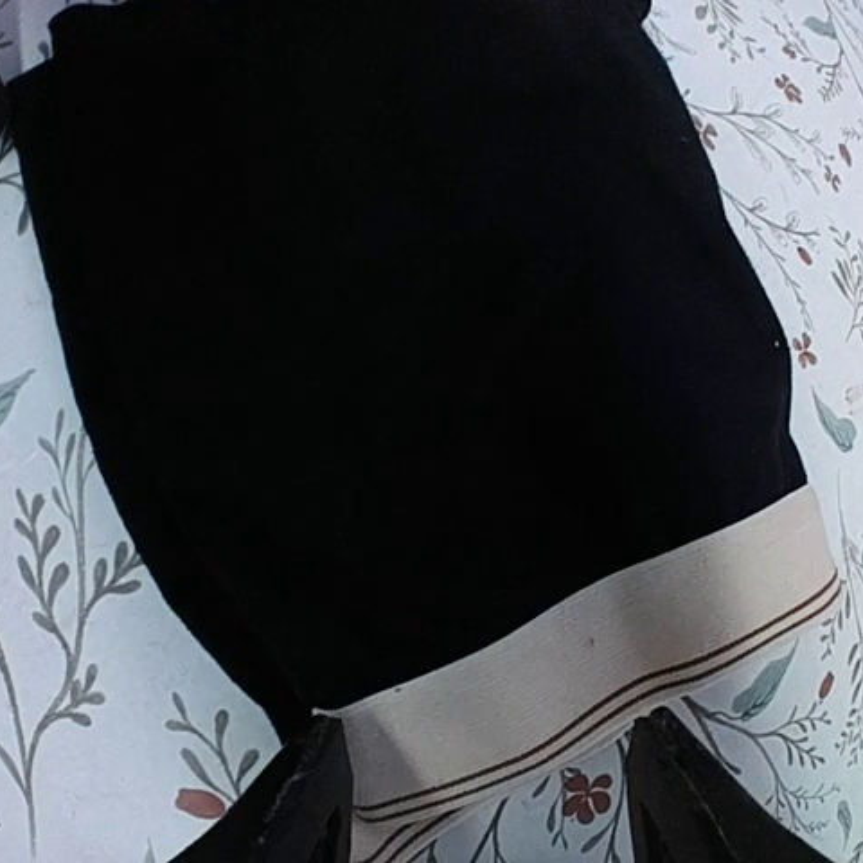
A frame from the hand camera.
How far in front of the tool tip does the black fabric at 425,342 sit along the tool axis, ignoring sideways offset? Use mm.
Approximately 62 mm.
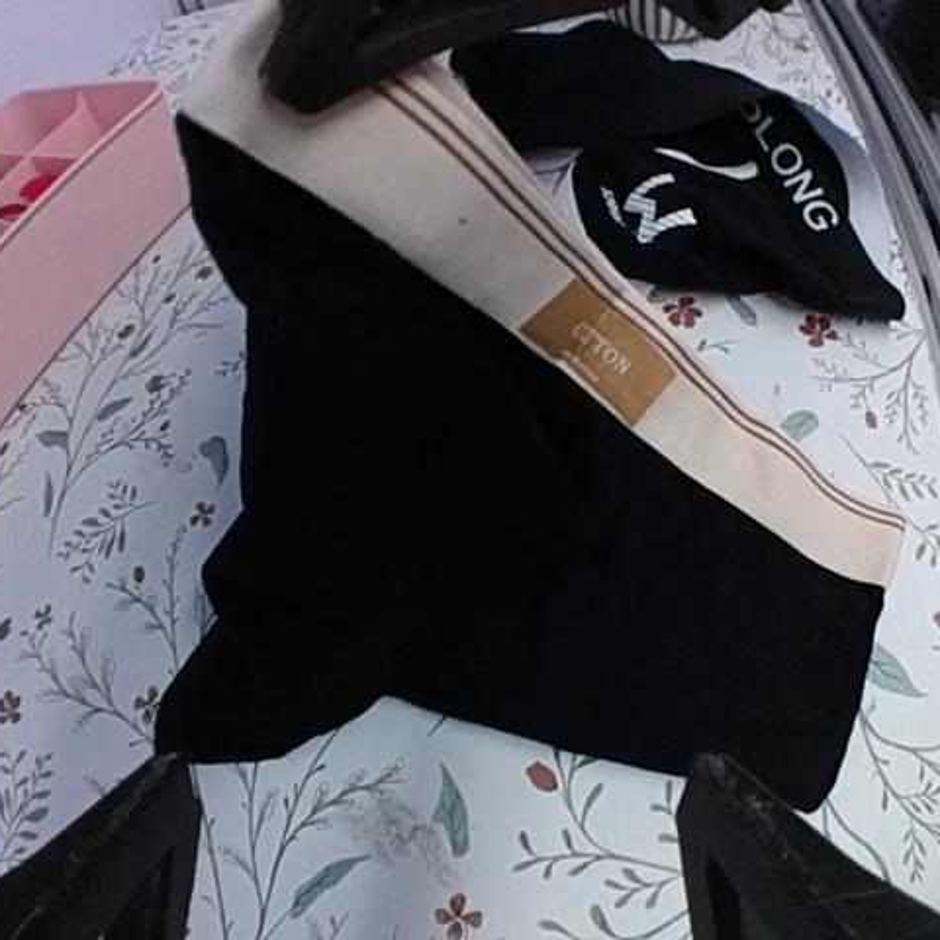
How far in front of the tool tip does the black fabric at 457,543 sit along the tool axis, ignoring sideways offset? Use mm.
Approximately 113 mm.
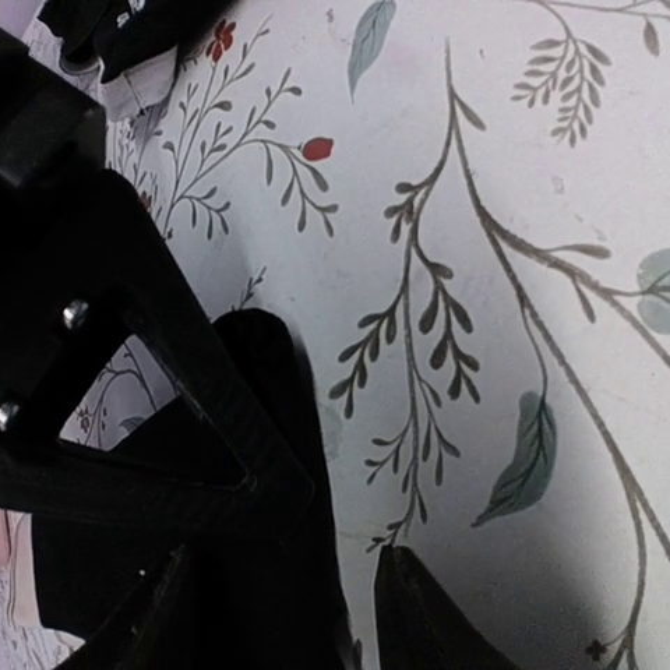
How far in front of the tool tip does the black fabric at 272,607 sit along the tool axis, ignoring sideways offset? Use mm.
Approximately 7 mm.
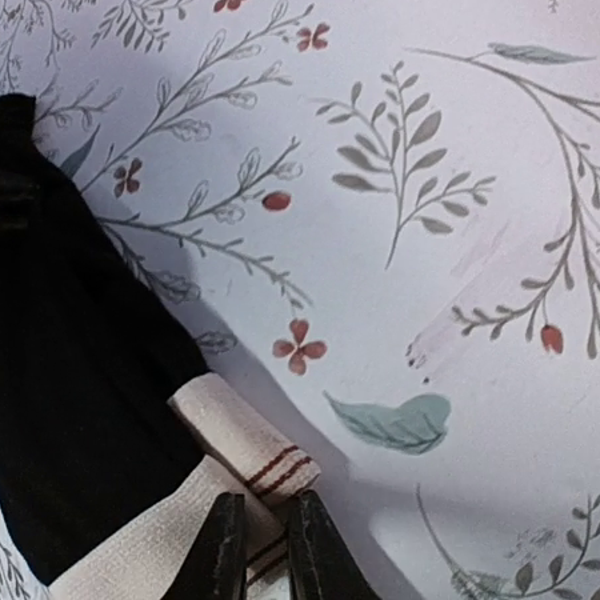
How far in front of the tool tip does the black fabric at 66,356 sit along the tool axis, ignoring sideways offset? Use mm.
Approximately 39 mm.
